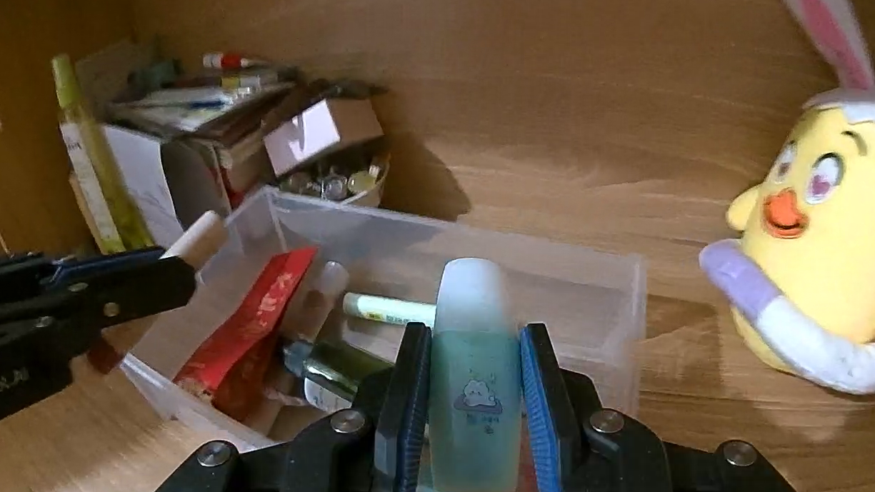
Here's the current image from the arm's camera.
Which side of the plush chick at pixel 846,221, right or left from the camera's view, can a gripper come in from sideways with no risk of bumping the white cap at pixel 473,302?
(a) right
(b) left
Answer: (a) right
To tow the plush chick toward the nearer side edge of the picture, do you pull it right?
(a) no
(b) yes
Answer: (b) yes
